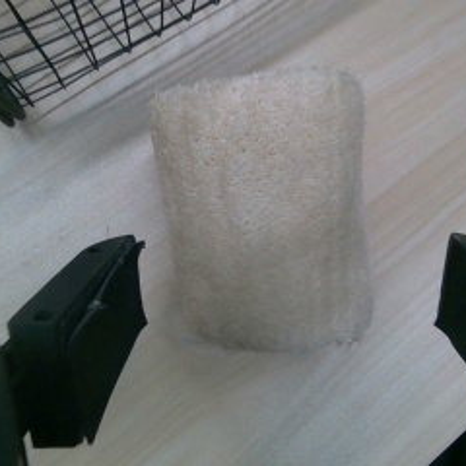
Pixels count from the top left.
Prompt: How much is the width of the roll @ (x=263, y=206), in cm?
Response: Roughly 5.5 centimeters.

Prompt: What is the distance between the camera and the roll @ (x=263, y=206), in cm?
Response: Roughly 10.8 centimeters.

